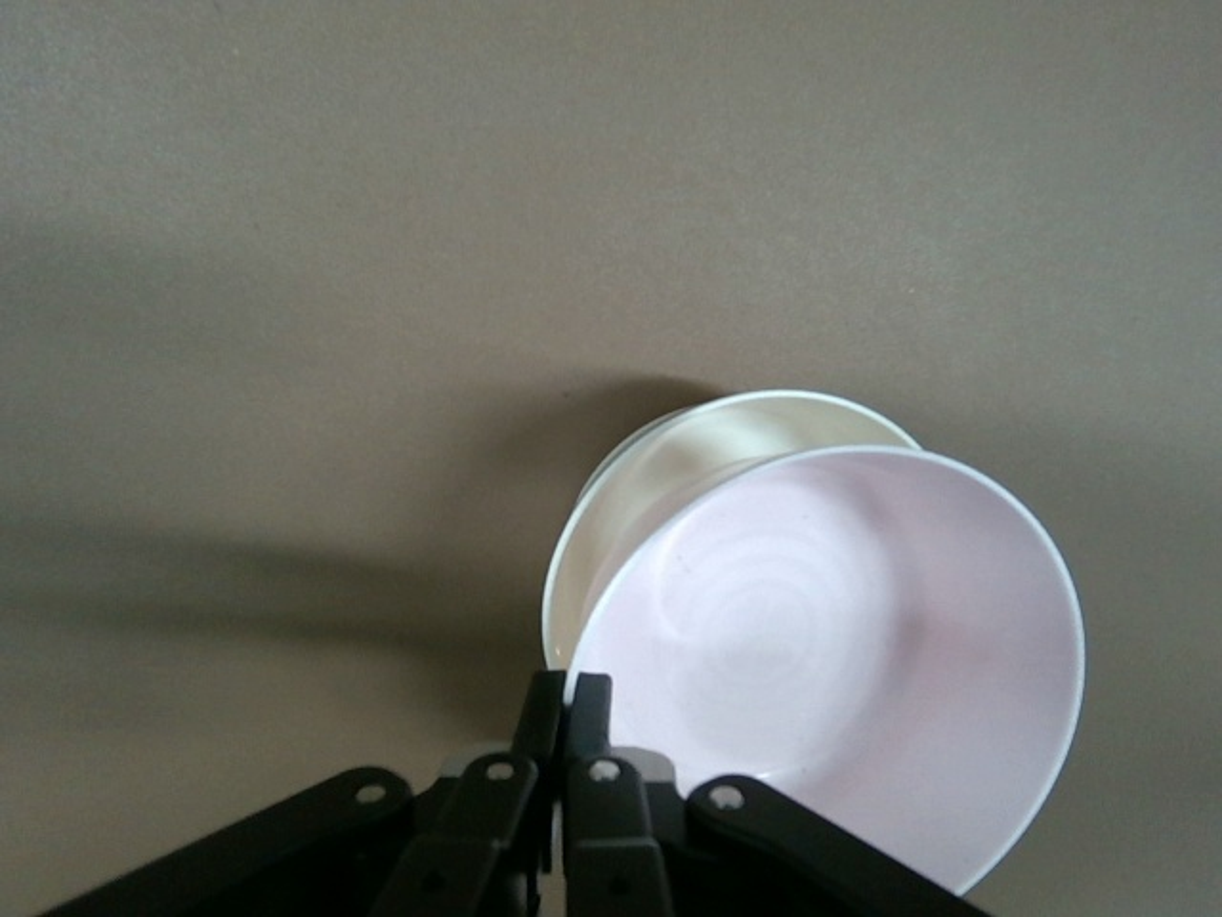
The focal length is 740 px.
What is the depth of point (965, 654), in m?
0.190
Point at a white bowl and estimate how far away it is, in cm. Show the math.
Pixel: (690, 449)
Edges: (544, 584), (841, 397)
Span in pixels = sqrt((841 - 544)^2 + (584 - 397)^2) = 351 px
True span: about 10.3 cm
Depth = focal length * true span / span in pixels = 740 * 10.3 / 351 = 21.7 cm
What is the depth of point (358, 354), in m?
0.203
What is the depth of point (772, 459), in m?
0.165
